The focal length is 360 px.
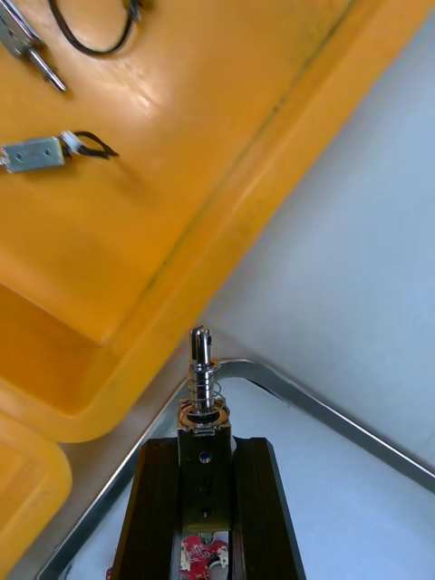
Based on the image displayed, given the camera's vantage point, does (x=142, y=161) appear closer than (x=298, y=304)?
Yes

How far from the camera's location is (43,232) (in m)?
0.20

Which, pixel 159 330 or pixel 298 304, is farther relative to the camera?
pixel 298 304

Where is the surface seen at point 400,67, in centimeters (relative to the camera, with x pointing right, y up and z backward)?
(10.7, 11.9, -19.7)

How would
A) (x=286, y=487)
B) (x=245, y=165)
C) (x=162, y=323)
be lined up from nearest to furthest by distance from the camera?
1. (x=162, y=323)
2. (x=245, y=165)
3. (x=286, y=487)

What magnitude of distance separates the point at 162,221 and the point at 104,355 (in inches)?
3.31

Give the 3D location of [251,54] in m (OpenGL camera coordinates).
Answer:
(0.023, 0.121, -0.189)

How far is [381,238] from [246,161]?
0.10 m

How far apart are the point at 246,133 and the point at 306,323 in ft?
0.40

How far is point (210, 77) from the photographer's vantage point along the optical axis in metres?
0.19

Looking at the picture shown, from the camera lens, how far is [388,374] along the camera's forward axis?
0.24 metres

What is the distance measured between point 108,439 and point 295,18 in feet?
0.91

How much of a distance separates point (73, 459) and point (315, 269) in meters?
0.21

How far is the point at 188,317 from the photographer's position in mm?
152

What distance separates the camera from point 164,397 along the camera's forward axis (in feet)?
0.78

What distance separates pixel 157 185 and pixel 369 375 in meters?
0.19

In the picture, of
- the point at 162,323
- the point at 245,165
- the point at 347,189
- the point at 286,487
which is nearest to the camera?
the point at 162,323

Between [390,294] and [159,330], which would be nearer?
[159,330]

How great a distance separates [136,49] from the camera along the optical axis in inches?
7.29

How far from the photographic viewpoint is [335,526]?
26.6 centimetres

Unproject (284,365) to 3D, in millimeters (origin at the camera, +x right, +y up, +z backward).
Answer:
(50, -56, -235)

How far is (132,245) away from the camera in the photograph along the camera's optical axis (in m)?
0.21

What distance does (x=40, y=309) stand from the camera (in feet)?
0.70
